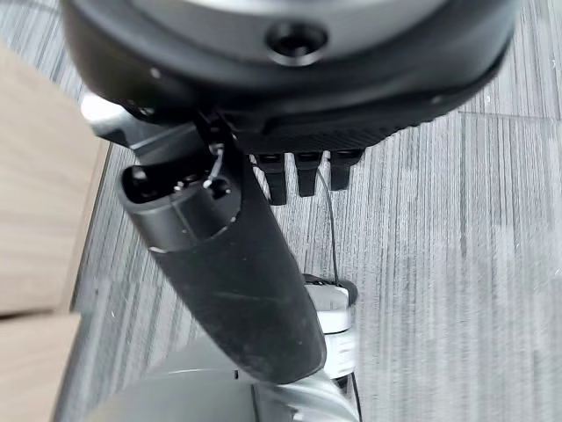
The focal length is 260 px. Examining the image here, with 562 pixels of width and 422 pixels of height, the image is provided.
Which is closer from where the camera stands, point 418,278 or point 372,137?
point 372,137

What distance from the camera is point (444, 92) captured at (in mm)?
52

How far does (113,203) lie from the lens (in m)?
0.65

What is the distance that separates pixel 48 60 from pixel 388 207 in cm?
102.3

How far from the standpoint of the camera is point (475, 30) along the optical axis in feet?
0.14

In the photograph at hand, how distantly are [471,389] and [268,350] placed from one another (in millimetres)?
627

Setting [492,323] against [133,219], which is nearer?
[133,219]

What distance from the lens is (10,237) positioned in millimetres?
416

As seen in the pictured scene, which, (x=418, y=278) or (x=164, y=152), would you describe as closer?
(x=164, y=152)

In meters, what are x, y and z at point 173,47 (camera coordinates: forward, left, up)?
(0.042, 0.017, 0.027)

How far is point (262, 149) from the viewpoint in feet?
0.24

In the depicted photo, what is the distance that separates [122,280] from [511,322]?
836 mm

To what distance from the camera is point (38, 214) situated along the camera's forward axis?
46.0 cm

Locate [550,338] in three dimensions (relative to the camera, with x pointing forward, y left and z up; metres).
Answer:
(0.514, -0.533, -0.235)

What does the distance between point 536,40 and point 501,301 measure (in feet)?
2.08

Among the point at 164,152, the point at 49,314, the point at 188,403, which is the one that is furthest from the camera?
the point at 49,314

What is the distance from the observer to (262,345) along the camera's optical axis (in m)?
0.10

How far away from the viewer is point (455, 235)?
0.57 metres

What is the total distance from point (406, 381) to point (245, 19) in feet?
2.14

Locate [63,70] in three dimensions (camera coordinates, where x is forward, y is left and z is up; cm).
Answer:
(74.0, 61.2, 41.8)

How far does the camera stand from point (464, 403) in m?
0.51

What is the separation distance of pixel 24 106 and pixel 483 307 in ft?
2.95

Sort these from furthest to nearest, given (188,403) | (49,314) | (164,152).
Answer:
(49,314) > (188,403) > (164,152)
